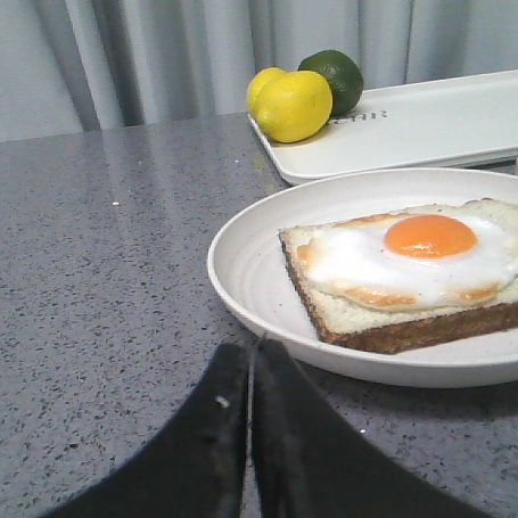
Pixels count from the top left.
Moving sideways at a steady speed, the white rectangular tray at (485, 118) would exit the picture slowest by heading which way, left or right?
left
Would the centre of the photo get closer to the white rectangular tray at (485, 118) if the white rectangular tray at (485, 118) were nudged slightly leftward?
yes
